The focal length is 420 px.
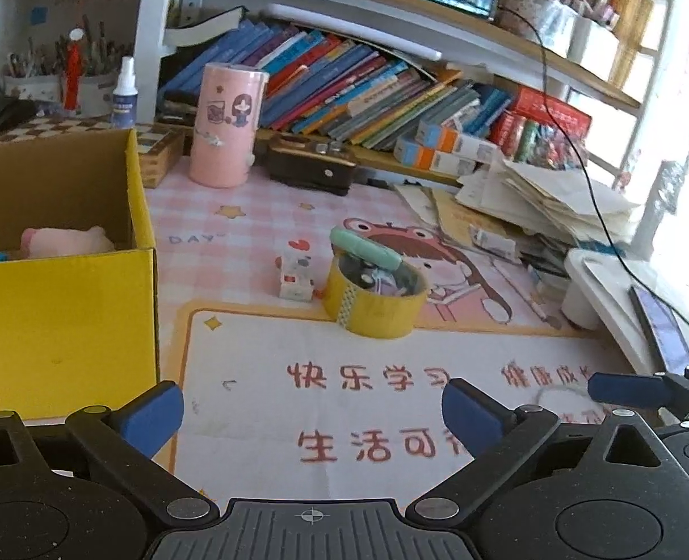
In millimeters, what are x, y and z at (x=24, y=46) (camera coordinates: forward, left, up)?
(625, 691, 521)

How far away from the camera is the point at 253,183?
22.66 inches

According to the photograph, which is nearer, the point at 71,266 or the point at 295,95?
the point at 71,266

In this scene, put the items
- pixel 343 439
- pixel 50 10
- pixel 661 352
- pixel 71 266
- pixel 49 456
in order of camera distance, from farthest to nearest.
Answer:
pixel 50 10 → pixel 661 352 → pixel 343 439 → pixel 71 266 → pixel 49 456

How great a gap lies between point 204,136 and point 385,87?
349 millimetres

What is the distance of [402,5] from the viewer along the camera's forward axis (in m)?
0.579

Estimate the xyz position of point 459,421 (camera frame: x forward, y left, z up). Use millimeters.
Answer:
(123, -36, -43)

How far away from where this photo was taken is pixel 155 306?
203 mm

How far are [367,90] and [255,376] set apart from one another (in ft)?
1.868

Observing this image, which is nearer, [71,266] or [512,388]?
[71,266]

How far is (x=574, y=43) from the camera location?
0.591 meters

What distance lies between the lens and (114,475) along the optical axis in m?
0.061

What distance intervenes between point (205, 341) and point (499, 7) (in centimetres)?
66.2

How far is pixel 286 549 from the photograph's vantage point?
4.9cm

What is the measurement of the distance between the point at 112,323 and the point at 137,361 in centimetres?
3.3

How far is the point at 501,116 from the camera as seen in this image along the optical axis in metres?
0.742

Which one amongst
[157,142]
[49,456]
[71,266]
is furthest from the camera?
[157,142]

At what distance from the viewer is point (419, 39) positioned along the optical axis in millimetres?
715

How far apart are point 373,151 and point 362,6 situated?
0.883 feet

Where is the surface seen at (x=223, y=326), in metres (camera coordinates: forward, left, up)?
(0.321, 0.095, -0.037)

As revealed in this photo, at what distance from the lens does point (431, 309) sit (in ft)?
1.384

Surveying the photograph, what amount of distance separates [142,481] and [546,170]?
80.8 centimetres
